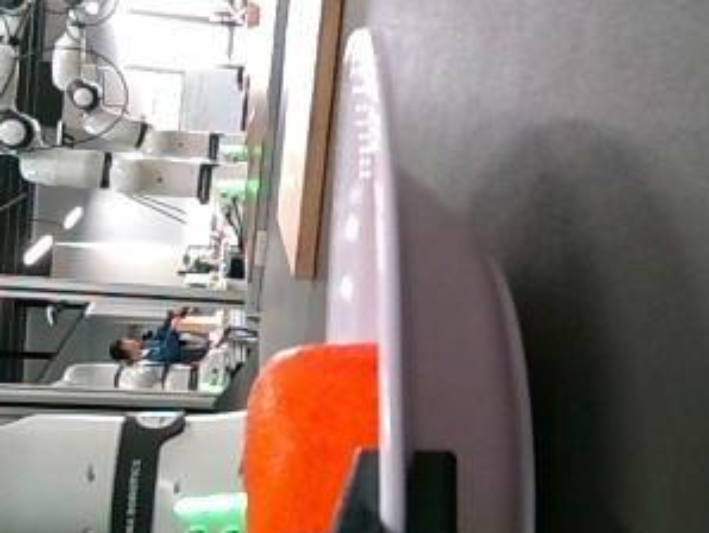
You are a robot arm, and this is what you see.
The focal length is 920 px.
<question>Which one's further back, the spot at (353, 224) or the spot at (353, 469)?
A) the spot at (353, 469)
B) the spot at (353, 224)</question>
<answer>B) the spot at (353, 224)</answer>
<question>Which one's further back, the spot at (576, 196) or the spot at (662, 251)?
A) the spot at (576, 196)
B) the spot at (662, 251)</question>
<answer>A) the spot at (576, 196)</answer>
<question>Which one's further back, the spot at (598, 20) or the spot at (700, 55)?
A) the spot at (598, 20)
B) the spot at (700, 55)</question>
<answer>A) the spot at (598, 20)</answer>
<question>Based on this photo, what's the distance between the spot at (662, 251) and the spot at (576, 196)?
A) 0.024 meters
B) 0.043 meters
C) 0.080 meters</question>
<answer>B) 0.043 meters</answer>
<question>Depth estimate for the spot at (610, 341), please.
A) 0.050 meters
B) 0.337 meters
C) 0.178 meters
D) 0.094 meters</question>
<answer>C) 0.178 meters</answer>
